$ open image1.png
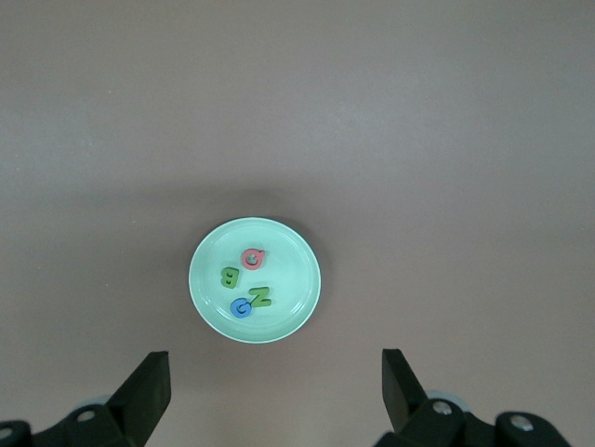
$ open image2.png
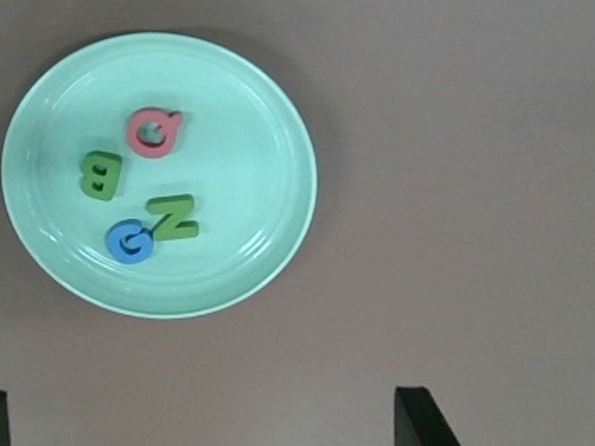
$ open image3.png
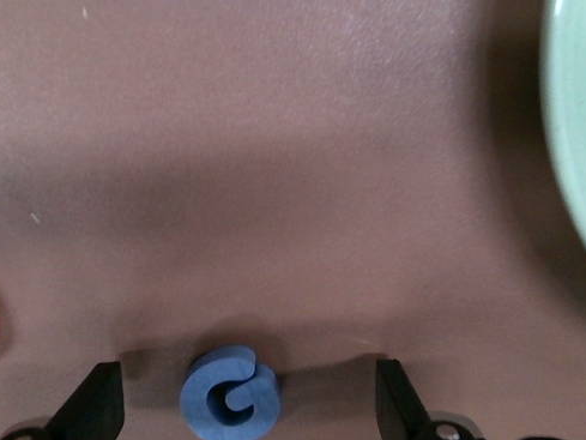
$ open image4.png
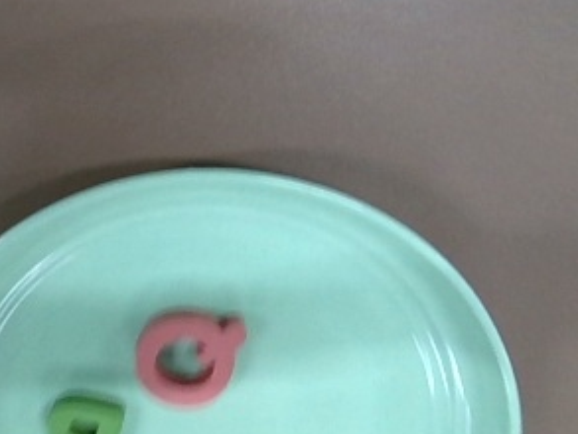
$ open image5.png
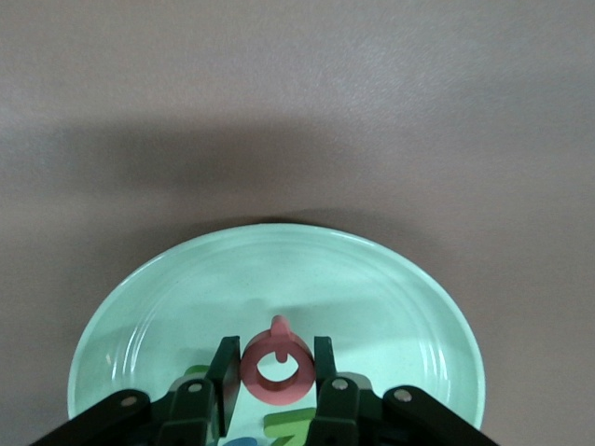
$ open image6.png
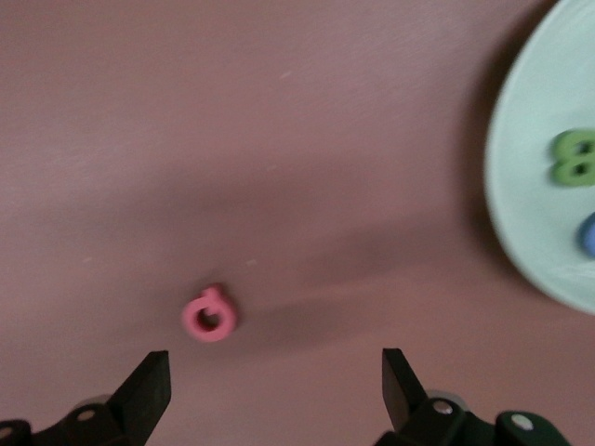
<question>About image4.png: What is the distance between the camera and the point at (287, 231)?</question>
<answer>0.238 m</answer>
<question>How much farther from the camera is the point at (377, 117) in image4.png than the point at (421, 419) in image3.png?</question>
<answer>0.119 m</answer>
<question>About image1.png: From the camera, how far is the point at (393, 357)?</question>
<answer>0.136 m</answer>
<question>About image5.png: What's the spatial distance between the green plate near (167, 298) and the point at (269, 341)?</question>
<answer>0.060 m</answer>
